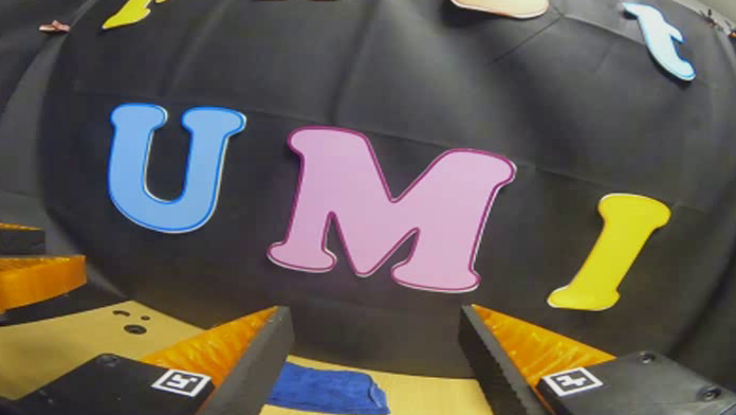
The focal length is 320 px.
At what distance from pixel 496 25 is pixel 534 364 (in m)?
0.61

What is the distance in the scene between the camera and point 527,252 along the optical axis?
0.53 metres

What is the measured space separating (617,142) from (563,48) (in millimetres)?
232

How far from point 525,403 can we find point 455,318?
0.56 m

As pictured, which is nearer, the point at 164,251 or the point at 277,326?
the point at 277,326

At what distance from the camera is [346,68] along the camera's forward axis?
0.50 m

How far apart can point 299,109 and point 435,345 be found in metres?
0.58

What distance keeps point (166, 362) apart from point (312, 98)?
1.681 feet

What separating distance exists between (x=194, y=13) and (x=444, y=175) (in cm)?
68.8

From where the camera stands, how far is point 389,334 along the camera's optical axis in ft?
1.96

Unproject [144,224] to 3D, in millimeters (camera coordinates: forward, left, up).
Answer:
(577, 500, -44)

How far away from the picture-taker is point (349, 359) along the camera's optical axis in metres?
0.63

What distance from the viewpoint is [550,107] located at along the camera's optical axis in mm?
473

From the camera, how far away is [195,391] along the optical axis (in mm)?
62

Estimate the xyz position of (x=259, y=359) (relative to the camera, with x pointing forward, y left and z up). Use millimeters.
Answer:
(96, 39, -61)

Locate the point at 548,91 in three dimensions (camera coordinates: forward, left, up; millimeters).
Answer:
(467, -322, 236)

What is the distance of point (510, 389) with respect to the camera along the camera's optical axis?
7.3 centimetres

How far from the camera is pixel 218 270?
0.59m

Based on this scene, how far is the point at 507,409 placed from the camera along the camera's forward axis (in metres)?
0.07
